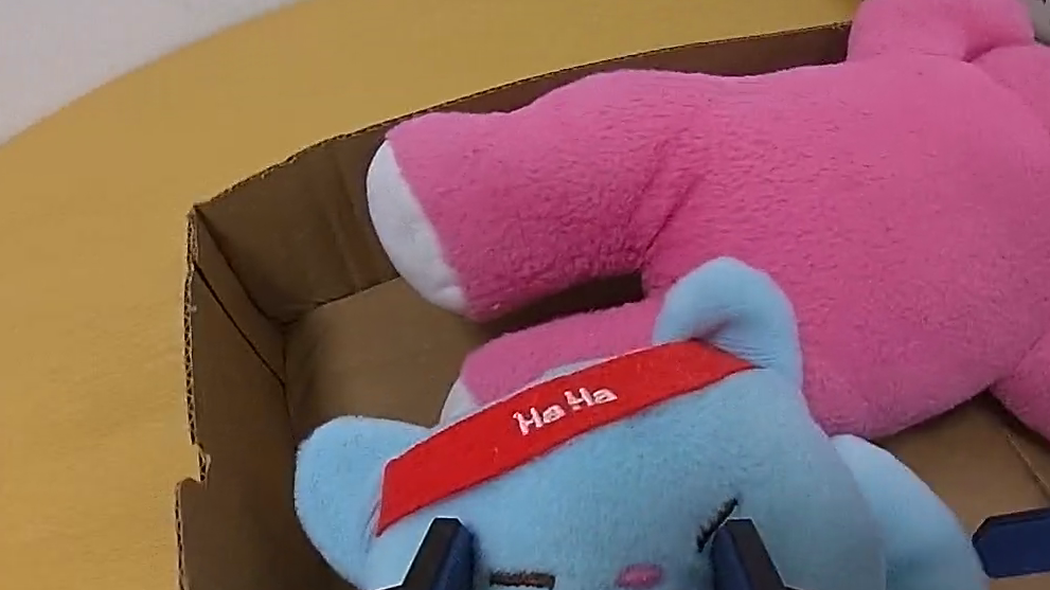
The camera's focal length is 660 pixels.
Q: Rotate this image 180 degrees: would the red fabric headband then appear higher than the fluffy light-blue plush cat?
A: no
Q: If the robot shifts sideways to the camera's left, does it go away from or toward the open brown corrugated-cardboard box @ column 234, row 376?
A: toward
